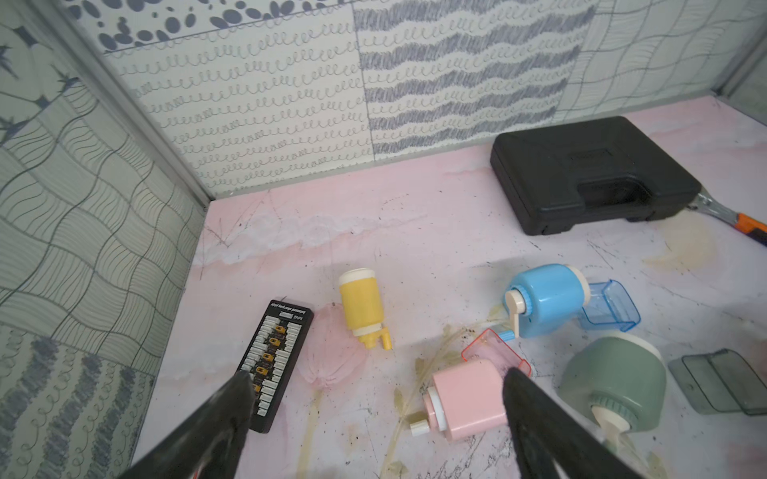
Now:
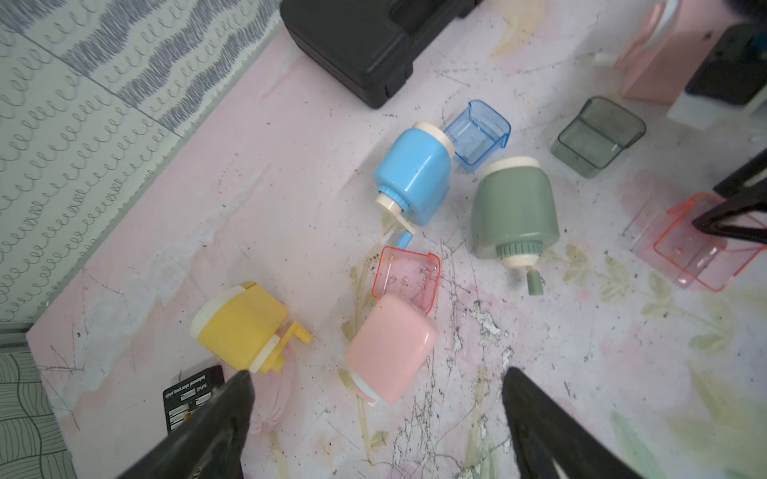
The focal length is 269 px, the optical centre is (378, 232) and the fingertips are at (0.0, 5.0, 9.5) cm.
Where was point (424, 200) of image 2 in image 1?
[546, 318]
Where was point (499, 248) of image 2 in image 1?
[596, 396]
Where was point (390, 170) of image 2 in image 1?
[533, 279]
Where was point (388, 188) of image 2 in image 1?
[525, 290]
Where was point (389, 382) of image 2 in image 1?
[461, 419]
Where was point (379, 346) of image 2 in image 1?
[467, 388]
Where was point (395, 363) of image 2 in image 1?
[471, 410]
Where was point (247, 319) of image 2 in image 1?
[373, 299]
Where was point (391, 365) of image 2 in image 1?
[467, 408]
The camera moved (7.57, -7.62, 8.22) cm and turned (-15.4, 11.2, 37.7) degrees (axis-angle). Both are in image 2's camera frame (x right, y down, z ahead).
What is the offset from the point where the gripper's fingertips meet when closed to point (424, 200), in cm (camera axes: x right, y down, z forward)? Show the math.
In image 1: (546, 318)
Lens distortion: small
With the camera's turn undone = (546, 318) rotated by (15.4, -11.2, -37.7) degrees = (477, 151)
Shift in x = 477 − 424 = 53 px
Pixels from centre = 477 − 378 = 99 px
Depth = (focal length × move right − pixels from centre × move ahead) / shift = (269 × 7.57 − 99 × 8.22) / 53 = (2036.33 − 813.78) / 53 = 1222.55 / 53 = 23.1 cm
Right of the camera ≈ 4.0 cm
Down from the camera ≈ -2.6 cm
Offset = (right, down, depth) − fingertips = (4.0, -2.6, 23.1) − (0.0, 5.0, 9.5) = (4.0, -7.6, 13.6) cm
Would the fingertips close on that exact spot? no
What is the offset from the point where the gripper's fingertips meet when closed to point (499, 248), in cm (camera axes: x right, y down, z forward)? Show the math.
In image 1: (596, 396)
Lens distortion: small, but non-square pixels can throw off triangulation
Depth by eye ≈ 21.4 cm
Right of the camera = (x − centre x) × depth / focal length = (499 − 378) × 21.4 / 269 = 9.6 cm
Down from the camera = (y − centre y) × depth / focal length = (248 − 232) × 21.4 / 269 = 1.3 cm
Offset = (right, down, depth) − fingertips = (9.6, 1.3, 21.4) − (0.0, 5.0, 9.5) = (9.6, -3.7, 11.9) cm
Would the fingertips close on that exact spot? no
